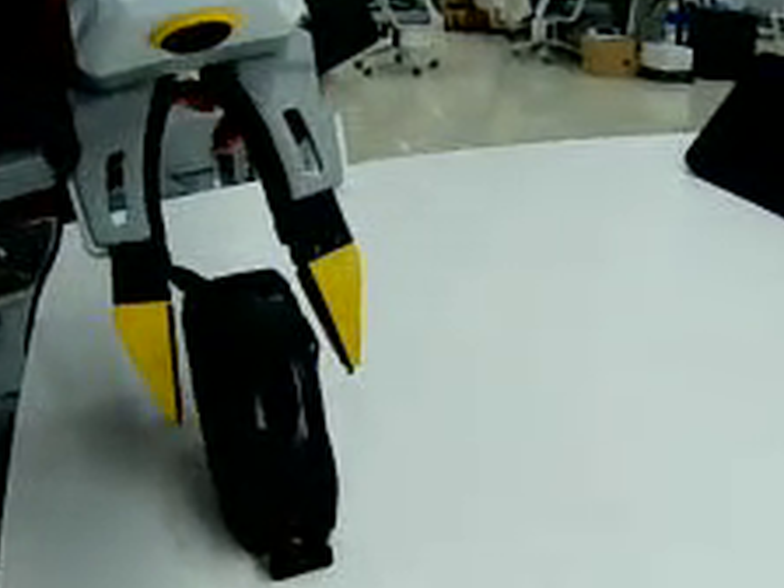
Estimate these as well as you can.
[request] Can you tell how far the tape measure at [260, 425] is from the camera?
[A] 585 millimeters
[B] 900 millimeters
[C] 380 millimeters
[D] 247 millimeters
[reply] D
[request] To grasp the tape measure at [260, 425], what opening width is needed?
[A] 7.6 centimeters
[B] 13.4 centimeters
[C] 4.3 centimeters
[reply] C
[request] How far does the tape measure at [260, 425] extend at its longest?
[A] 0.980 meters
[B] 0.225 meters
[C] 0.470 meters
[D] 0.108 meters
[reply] D
